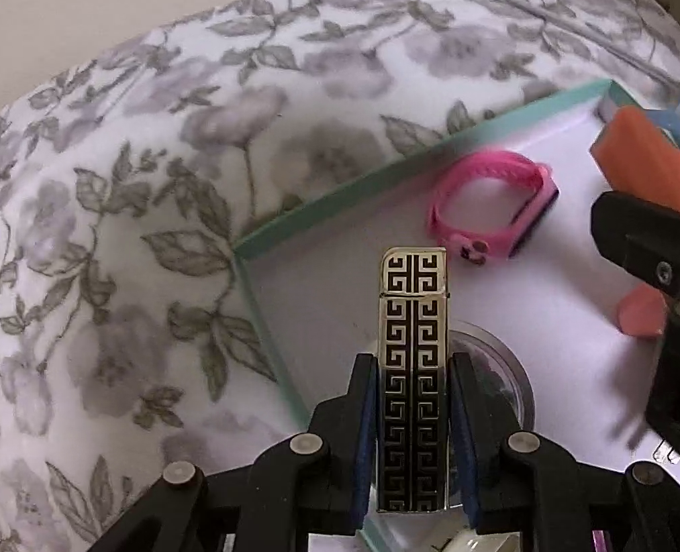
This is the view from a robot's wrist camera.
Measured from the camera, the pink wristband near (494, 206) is 19.1 centimetres away.
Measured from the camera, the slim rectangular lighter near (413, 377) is 10.9 centimetres away.
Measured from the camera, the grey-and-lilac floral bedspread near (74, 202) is 23.6 centimetres away.
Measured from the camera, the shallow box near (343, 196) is 17.9 centimetres away.
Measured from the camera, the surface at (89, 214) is 23.0 centimetres away.
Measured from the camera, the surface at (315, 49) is 25.2 centimetres away.
